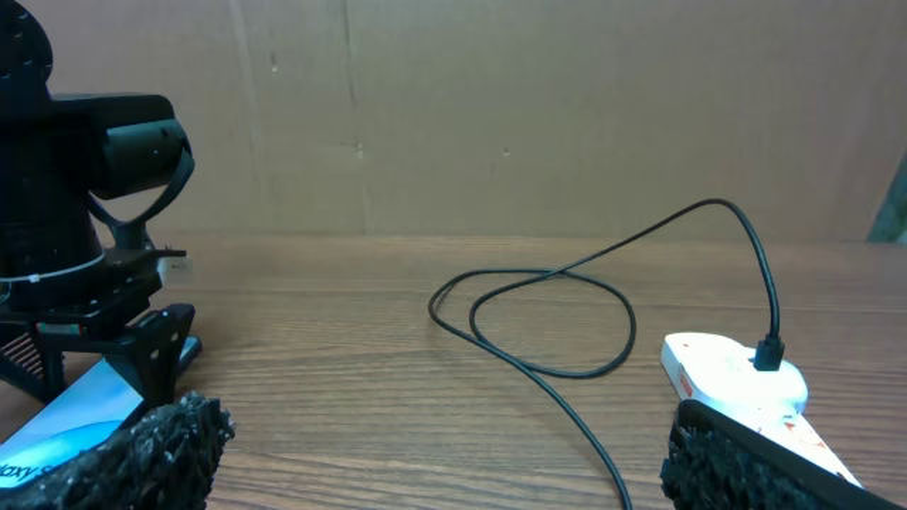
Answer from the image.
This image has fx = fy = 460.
From the camera's view, can you rule out the white strip at (33, 278) being to the left of the black plug at (770, 352)?
no
To slide the black plug at (770, 352) away from the white strip at (33, 278), which way should I push it, right or left, from the camera's view?
right
